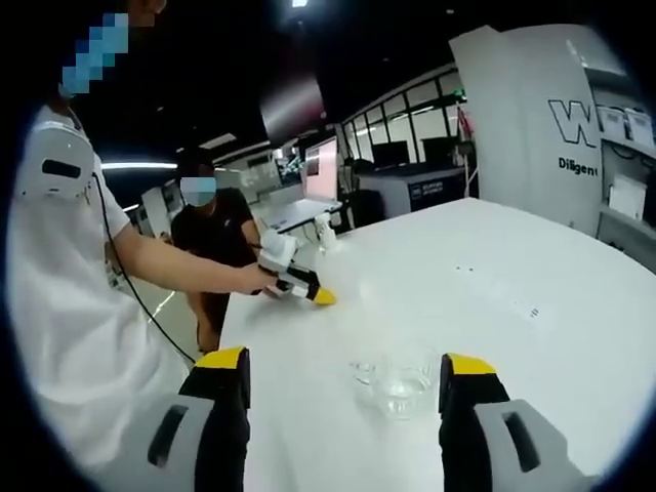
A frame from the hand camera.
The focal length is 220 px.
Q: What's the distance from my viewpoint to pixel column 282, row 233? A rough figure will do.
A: 0.68 m
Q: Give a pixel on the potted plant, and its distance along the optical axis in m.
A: I don't see any potted plant in this image.
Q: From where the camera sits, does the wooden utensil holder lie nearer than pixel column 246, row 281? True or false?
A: I don't see the wooden utensil holder anywhere in the frame.
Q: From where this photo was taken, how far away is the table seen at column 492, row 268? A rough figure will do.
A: 0.44 m
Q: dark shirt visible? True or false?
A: true
